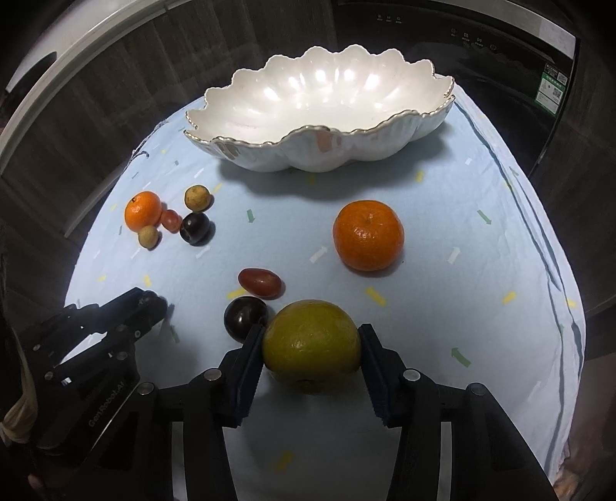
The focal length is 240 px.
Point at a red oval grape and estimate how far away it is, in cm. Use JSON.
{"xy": [260, 283], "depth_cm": 14.7}
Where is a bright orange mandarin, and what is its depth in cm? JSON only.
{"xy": [368, 235], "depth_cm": 13.0}
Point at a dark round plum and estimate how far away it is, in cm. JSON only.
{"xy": [245, 318], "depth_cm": 12.9}
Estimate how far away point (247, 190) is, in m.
0.208
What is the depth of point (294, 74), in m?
0.268
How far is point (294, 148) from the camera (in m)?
0.138
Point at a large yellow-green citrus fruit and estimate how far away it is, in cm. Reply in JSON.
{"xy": [312, 343], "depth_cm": 9.2}
